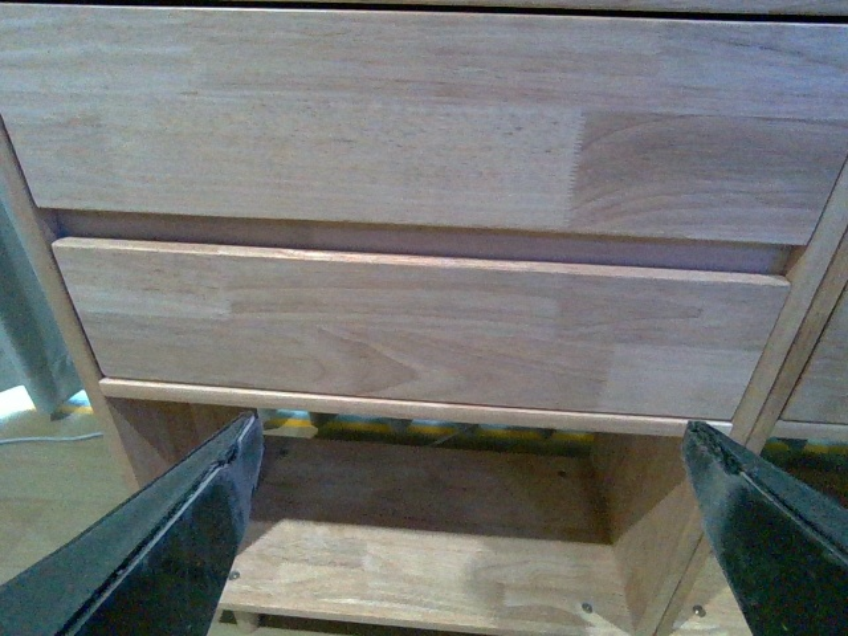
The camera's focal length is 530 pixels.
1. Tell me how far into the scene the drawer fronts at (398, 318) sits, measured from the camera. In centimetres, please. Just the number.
40.9
